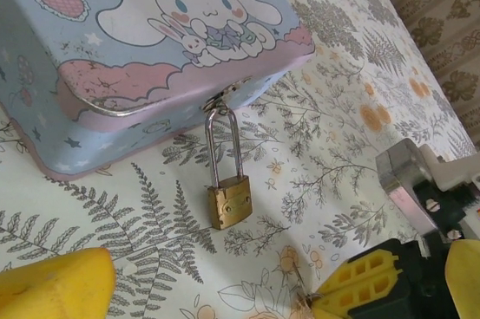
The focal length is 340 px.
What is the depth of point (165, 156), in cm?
21.0
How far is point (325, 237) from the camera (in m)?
0.270
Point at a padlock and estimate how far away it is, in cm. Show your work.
Position in the image: (230, 202)
Opposite edges: (219, 104), (232, 225)
Apparent size = sqrt((232 - 219)^2 + (225 - 104)^2) = 122 px
Physical size ≈ 7.4 cm
Depth = focal length * physical size / apparent size = 340 * 7.4 / 122 = 20.6 cm
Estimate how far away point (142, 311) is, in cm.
16.4
